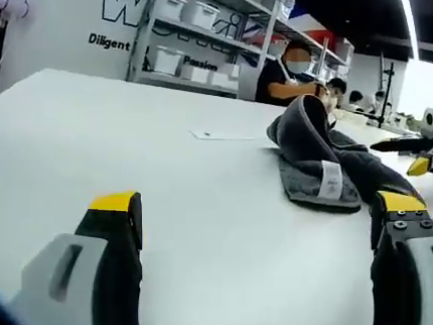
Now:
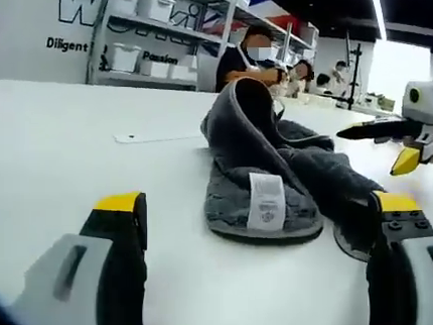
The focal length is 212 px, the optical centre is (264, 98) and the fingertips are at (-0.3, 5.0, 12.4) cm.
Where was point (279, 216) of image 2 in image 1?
[338, 190]
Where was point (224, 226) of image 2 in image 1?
[302, 196]
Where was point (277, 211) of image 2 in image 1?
[338, 186]
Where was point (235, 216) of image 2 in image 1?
[310, 189]
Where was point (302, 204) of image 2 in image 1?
[350, 186]
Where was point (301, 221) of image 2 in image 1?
[349, 197]
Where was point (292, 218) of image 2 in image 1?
[345, 193]
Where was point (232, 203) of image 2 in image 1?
[304, 183]
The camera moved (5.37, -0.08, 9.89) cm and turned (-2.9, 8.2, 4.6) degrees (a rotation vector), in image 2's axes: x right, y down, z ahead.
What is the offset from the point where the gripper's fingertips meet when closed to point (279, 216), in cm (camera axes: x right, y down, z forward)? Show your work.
In image 1: (338, 190)
Lens distortion: noticeable, but triangulation still works here
Without the rotation = (338, 190) rotated by (2.9, -8.2, -4.6) degrees = (311, 170)
Disparity in y = 170 - 216 = -46 px
Pixels from centre = 170 - 98 = 72 px
Depth = (focal length * move down - pixels from centre * move ahead) / disparity = (212 * (-0.08) - 72 * 9.89) / (-46) = (-16.96 - 712.08) / (-46) = -729.04 / (-46) = 15.8 cm
Right of the camera ~ 1.2 cm
Down from the camera ~ 9.9 cm
From the fingertips = (right, down, depth) - fingertips = (1.2, 9.9, 15.8) - (-0.3, 5.0, 12.4) = (1.5, 4.9, 3.4) cm
Is that point where the fingertips would close? no
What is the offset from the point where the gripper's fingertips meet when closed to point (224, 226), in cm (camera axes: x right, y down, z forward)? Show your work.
In image 1: (302, 196)
Lens distortion: too large to triangulate
Depth ~ 15.0 cm
Right of the camera ~ -3.4 cm
Down from the camera ~ 10.6 cm
From the fingertips = (right, down, depth) - fingertips = (-3.4, 10.6, 15.0) - (-0.3, 5.0, 12.4) = (-3.1, 5.6, 2.6) cm
Is that point where the fingertips would close? no
